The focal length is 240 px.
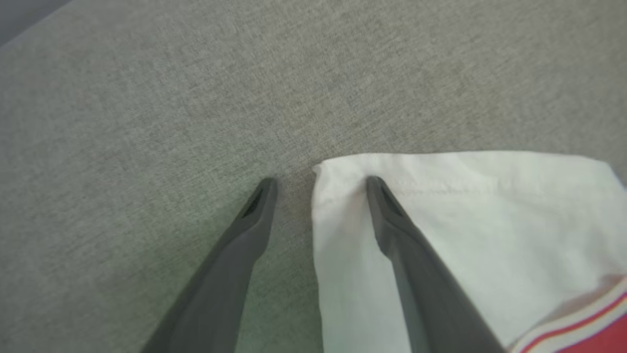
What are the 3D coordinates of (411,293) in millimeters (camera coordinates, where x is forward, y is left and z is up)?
(63, -26, -34)

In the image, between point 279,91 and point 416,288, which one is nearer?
point 416,288

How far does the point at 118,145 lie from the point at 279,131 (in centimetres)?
7.2

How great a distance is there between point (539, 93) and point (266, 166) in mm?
135

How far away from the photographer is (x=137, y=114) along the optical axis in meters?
0.10

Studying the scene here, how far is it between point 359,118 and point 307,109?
0.080 ft

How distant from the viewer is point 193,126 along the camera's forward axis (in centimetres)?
10.6

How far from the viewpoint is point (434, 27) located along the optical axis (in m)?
0.11

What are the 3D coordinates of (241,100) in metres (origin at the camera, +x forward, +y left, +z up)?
(0.107, 0.032, 0.030)

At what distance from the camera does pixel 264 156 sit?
0.11m

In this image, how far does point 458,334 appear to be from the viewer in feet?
0.16

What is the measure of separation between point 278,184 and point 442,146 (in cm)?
7.9

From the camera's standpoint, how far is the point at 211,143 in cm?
10.7

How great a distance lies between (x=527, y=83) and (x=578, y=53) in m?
0.03

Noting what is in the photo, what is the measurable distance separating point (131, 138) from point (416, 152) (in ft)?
0.43

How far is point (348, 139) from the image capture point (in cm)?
11.1

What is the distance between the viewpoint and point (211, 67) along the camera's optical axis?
0.10m

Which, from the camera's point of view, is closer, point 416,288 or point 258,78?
point 416,288

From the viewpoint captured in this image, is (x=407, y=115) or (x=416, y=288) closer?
(x=416, y=288)

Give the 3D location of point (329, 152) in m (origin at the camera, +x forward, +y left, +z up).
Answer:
(0.111, -0.007, 0.007)

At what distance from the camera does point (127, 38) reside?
101mm
